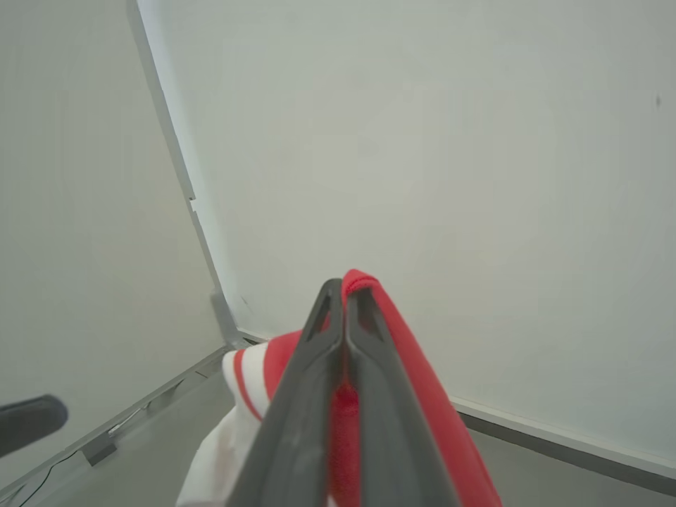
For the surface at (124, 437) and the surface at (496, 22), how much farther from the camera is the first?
31.9 centimetres

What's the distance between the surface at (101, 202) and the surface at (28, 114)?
17.6 centimetres

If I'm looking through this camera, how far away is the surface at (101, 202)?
68.9 centimetres

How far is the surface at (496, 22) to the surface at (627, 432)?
62.6 centimetres

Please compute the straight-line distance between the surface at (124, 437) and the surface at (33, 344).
28.8 centimetres

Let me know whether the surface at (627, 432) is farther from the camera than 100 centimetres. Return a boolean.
false

